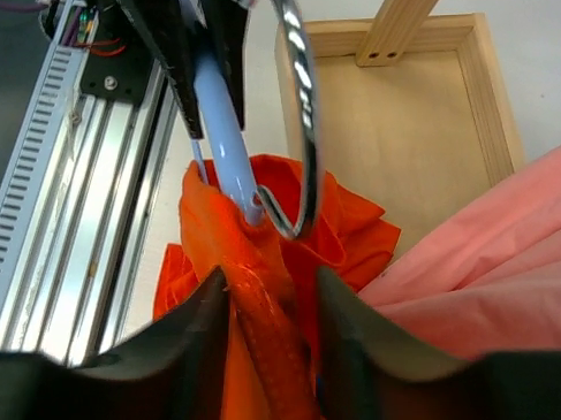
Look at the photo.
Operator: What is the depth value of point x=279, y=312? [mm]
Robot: Around 131 millimeters.
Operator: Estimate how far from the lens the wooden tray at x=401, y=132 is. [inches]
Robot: Around 20.4 inches.
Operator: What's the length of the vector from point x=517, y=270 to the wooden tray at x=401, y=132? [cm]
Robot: Around 25.0 centimeters.
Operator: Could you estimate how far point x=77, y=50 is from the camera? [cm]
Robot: Around 51.6 centimeters.
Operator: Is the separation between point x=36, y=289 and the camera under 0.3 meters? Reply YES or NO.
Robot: NO.
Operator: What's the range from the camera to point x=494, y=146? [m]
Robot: Around 0.494 meters.
